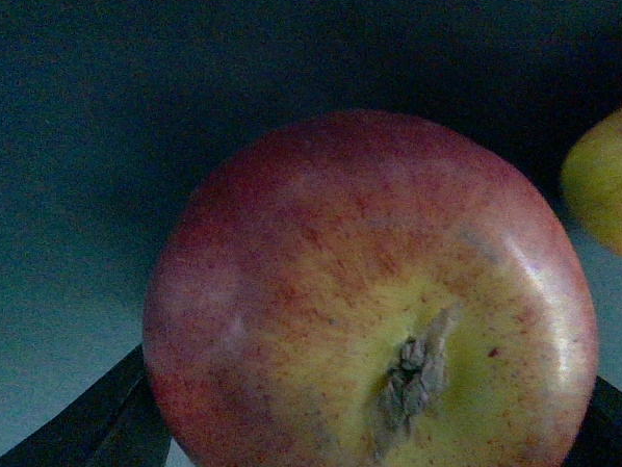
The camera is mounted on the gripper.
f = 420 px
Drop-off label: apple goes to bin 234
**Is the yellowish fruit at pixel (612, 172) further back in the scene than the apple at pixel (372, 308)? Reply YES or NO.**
YES.

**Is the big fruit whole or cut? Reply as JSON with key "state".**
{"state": "whole"}

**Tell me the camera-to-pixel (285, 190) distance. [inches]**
2.2 inches.

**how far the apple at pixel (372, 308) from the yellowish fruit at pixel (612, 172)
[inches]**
3.3 inches.

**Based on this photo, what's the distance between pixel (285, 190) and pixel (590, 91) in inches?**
4.8 inches.

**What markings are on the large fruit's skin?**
Reddish streaks and small specks

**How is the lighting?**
The scene is dimly lit, with a dark background.

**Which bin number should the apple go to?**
The apple should go to bin 234.

